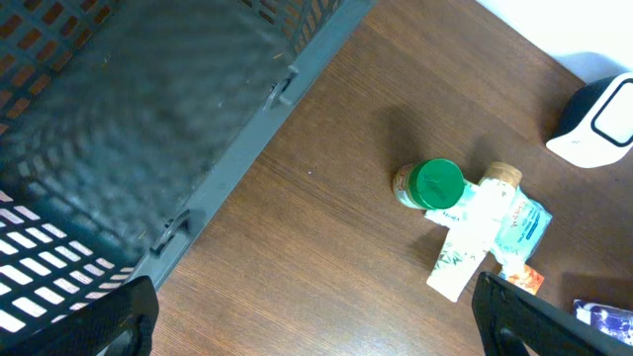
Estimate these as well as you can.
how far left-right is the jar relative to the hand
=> Right by 14.1 cm.
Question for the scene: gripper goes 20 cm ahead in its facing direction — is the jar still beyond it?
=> Yes.
